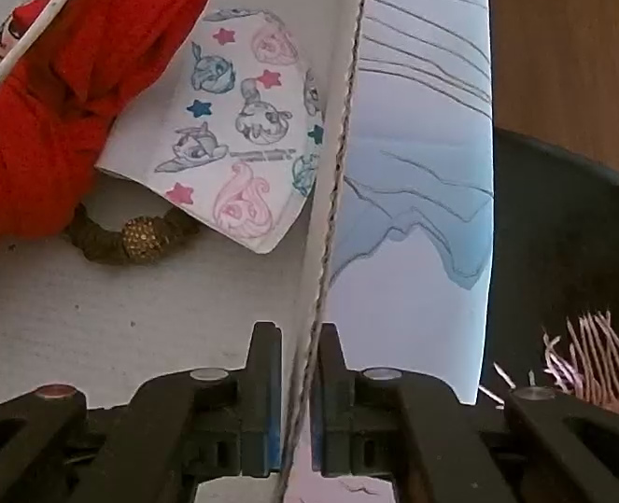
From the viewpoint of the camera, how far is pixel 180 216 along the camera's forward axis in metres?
0.236

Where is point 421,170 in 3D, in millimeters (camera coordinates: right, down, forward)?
(42, -30, 255)

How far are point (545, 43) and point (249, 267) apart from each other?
111.7 centimetres

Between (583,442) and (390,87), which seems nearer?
(583,442)

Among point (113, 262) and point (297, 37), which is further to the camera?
point (297, 37)

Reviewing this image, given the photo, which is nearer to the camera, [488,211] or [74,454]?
[74,454]

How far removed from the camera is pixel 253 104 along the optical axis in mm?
246

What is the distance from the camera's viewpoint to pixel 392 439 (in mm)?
91

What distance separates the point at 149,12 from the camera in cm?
21.2

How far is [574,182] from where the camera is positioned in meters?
0.612

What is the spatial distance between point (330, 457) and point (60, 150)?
0.149m

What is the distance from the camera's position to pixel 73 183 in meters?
0.209

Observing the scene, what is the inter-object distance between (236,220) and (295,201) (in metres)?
0.022

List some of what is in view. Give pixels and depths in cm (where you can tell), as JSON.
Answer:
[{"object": "red cloth", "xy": [56, 131], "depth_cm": 20.6}, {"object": "brown beaded band", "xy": [132, 242]}, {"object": "patterned face mask", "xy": [243, 131], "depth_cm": 23.9}]

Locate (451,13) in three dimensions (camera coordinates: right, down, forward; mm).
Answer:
(61, -101, 282)

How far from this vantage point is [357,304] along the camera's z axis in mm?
238

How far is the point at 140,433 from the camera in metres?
0.076

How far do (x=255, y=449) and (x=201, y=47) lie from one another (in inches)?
7.92
